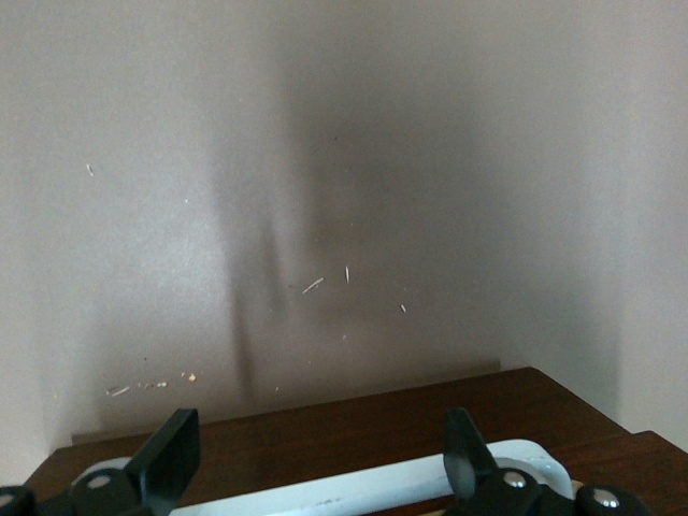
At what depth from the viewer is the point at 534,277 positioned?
1.006 ft

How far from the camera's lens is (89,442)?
26.6cm

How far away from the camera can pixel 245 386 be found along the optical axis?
0.922 ft

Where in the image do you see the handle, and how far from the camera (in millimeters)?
[366, 489], 152 millimeters

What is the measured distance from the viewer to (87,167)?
0.795 feet

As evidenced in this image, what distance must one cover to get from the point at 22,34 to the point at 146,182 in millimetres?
97

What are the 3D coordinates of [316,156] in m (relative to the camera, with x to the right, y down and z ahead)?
(-0.020, -0.068, 0.265)

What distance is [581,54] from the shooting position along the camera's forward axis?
28.5cm

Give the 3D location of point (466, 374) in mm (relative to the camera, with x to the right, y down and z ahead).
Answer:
(88, 83, 309)

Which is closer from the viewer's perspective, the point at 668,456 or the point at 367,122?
the point at 668,456

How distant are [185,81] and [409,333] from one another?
217mm

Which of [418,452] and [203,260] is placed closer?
[418,452]

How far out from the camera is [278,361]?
28.2 centimetres

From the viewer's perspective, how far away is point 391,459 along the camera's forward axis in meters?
0.220

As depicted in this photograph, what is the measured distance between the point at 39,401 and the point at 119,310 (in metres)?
0.077

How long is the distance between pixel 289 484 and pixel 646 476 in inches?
6.63

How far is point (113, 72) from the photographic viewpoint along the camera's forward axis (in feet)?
0.777

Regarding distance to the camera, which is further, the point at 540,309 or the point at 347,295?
the point at 540,309
